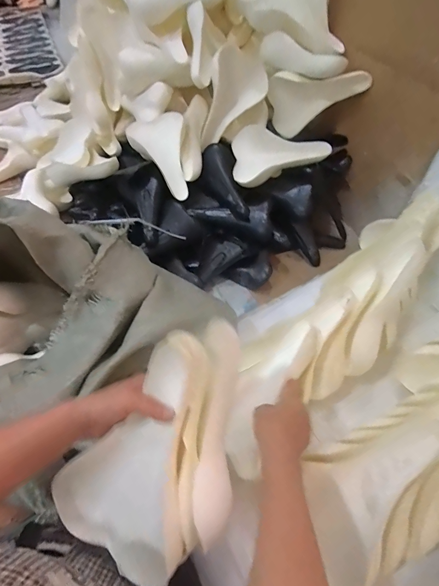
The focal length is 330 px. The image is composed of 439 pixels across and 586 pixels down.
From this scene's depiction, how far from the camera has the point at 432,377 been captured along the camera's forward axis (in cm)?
54.2

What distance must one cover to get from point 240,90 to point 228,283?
1.744ft

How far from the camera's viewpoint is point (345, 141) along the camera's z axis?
0.945 metres

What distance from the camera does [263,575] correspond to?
29.7 centimetres

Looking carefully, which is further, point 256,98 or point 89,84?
point 89,84

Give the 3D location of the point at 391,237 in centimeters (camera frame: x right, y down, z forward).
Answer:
(34.4, -11.0, 65.4)

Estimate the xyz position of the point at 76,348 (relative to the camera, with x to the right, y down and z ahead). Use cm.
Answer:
(-24.6, 9.5, 56.2)

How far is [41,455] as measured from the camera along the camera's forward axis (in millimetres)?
352

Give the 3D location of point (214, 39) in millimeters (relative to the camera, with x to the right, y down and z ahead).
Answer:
(-13, -687, 882)

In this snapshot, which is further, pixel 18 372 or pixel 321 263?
pixel 321 263

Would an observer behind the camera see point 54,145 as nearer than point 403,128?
No

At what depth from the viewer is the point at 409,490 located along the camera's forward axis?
430 mm

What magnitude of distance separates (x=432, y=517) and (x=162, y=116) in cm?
105.2

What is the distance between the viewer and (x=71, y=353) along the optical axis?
0.557 m

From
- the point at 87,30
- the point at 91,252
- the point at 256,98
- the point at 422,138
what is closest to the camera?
the point at 91,252

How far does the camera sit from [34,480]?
548 mm

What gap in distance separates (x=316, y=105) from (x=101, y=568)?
108.0 centimetres

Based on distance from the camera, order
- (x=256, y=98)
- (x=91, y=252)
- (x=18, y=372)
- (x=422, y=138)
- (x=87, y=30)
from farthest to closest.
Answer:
(x=87, y=30), (x=256, y=98), (x=422, y=138), (x=91, y=252), (x=18, y=372)

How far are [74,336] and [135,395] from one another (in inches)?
9.98

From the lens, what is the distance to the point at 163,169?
90.4cm

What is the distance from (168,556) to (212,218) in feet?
2.422

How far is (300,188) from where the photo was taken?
917mm

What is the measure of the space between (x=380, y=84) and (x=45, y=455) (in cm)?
101.9
